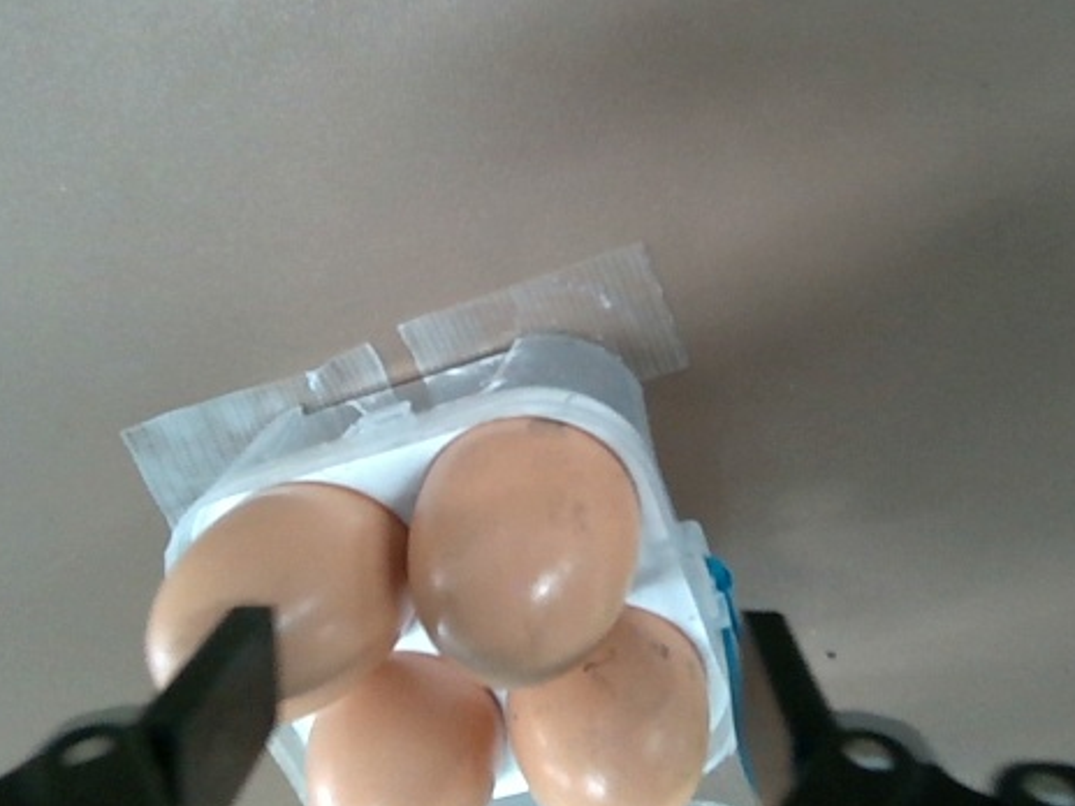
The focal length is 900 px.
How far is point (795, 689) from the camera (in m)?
0.12
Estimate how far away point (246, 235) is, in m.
0.19
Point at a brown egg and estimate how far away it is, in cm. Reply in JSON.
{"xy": [318, 552], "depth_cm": 15.4}
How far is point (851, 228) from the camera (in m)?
0.18
